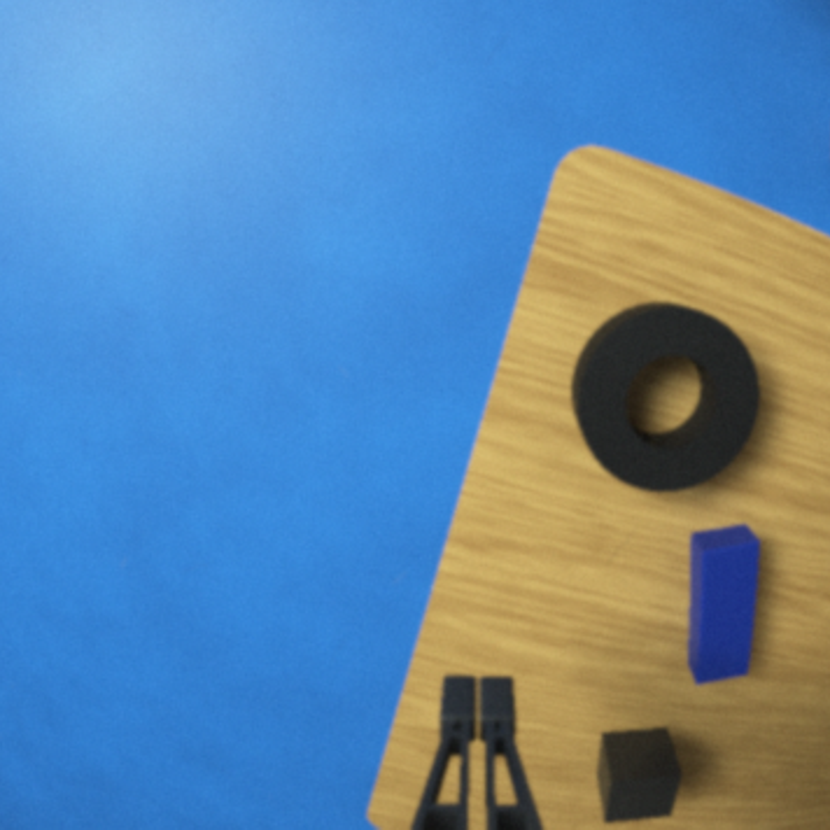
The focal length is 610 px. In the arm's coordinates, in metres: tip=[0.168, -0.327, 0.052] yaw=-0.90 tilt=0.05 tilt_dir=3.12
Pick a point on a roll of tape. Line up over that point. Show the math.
Roll of tape: at (712, 411)
Going straight down, the gripper lands at: (484, 569)
Gap right in the image ≈ 0.077 m
Gap up in the image ≈ 0.069 m
Image right, in the arm's axes = (cos(yaw), sin(yaw)) = (cos(-0.90), sin(-0.90)) = (0.622, -0.783)
Image up, in the arm's axes = (-sin(yaw), cos(yaw)) = (0.783, 0.622)
Move = gap right * image right + gap up * image up = 0.077 * (0.622, -0.783) + 0.069 * (0.783, 0.622) = (0.102, -0.017) m
Target = tip + move = (0.168, -0.327) + (0.102, -0.017) = (0.270, -0.344) m
Length of the move = sqrt(0.102^2 + (-0.017)^2) = 0.103 m
Already lined up (within 0.02 m)? 0.103 >= 0.02, so no
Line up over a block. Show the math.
Block: at (721, 602)
Going straight down, the gripper lands at: (484, 569)
Gap right in the image ≈ 0.092 m
Gap up in the image ≈ -0.007 m
Image right, in the arm's axes = (cos(yaw), sin(yaw)) = (cos(-0.90), sin(-0.90)) = (0.622, -0.783)
Image up, in the arm's axes = (-sin(yaw), cos(yaw)) = (0.783, 0.622)
Move = gap right * image right + gap up * image up = 0.092 * (0.622, -0.783) + (-0.007) * (0.783, 0.622) = (0.052, -0.076) m
Target = tip + move = (0.168, -0.327) + (0.052, -0.076) = (0.220, -0.403) m
Length of the move = sqrt(0.052^2 + (-0.076)^2) = 0.092 m
Already lined up (within 0.02 m)? 0.092 >= 0.02, so no
